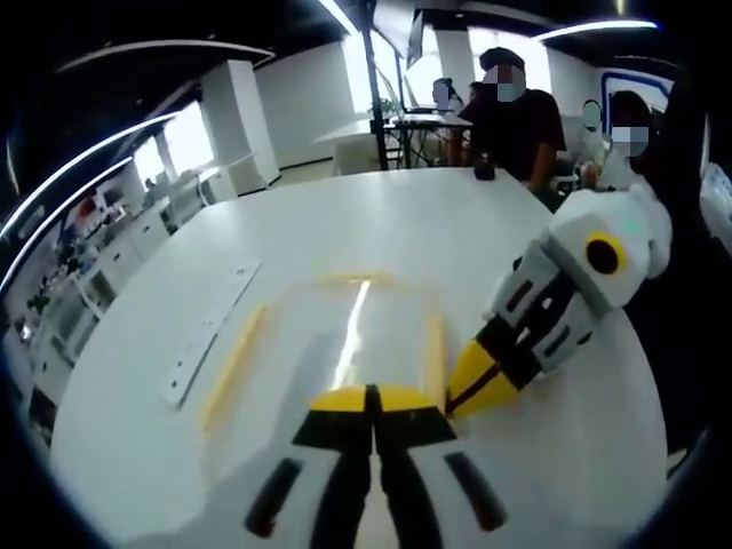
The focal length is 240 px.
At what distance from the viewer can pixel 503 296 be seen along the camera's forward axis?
0.448 ft

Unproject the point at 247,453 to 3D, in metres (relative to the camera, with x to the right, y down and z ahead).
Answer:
(-0.115, 0.170, 0.157)

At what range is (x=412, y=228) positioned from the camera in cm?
41.6

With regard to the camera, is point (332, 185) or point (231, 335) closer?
point (231, 335)

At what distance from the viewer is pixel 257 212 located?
0.631 metres

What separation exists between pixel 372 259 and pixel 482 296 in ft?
0.556

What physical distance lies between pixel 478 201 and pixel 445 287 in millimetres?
286

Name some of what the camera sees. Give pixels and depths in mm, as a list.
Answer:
- storage box (343,343): 251 mm
- white table (423,229): 407 mm

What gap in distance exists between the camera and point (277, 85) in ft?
11.200

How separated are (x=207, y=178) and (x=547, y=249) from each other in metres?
3.056

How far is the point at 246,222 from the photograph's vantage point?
0.590m

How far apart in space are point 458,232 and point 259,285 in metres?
0.338

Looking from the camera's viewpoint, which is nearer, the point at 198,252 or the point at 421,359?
the point at 421,359

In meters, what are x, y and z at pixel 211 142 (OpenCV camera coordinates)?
(-3.128, -2.588, 3.451)

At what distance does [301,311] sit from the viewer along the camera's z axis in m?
0.298

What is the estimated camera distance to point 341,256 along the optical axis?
0.379 metres

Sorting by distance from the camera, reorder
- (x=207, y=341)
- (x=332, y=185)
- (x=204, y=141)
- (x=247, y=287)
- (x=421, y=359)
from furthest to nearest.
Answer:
(x=204, y=141), (x=332, y=185), (x=247, y=287), (x=207, y=341), (x=421, y=359)

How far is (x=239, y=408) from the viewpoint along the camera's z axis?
0.646 feet
